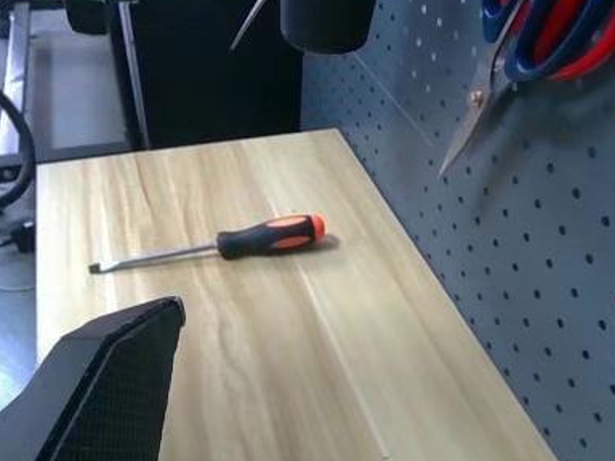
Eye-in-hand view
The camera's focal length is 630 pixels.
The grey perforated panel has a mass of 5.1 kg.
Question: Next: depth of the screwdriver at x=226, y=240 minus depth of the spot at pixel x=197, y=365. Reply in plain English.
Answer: In this image, the screwdriver at x=226, y=240 is behind the spot at pixel x=197, y=365 by roughly 7.9 centimeters.

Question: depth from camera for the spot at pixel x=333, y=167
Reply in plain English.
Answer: The estimated depth of the spot at pixel x=333, y=167 from the camera is 60.5 centimeters.

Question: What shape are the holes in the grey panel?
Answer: Small and round

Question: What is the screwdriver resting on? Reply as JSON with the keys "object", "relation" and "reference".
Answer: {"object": "screwdriver", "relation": "on", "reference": "wooden tabletop"}

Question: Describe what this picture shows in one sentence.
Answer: A screwdriver with a black and orange handle lies on a light wooden tabletop beside a grey perforated panel, with scissors with blue and red handles at the upper right.

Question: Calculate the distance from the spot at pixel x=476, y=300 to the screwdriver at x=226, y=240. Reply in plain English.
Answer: The Euclidean distance from the spot at pixel x=476, y=300 to the screwdriver at x=226, y=240 measures 19.4 centimeters.

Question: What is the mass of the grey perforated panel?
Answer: The grey perforated panel has a mass of 5.1 kg.

